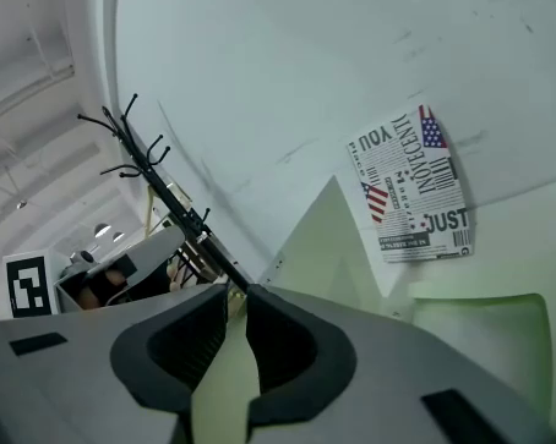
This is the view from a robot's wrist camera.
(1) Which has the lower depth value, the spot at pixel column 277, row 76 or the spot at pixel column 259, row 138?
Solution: spot at pixel column 277, row 76
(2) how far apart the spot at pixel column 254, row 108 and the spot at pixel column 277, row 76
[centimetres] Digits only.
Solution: 11.6
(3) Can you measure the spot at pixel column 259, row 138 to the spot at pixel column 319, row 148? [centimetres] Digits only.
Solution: 18.4
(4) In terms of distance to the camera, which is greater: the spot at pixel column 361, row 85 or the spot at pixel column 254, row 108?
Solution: spot at pixel column 254, row 108
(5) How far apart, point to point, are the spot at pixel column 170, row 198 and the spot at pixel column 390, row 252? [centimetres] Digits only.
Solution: 74.3
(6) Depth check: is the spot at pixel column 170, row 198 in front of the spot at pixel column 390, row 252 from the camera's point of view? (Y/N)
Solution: N.
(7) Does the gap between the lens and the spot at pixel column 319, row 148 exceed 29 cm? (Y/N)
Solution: Y.
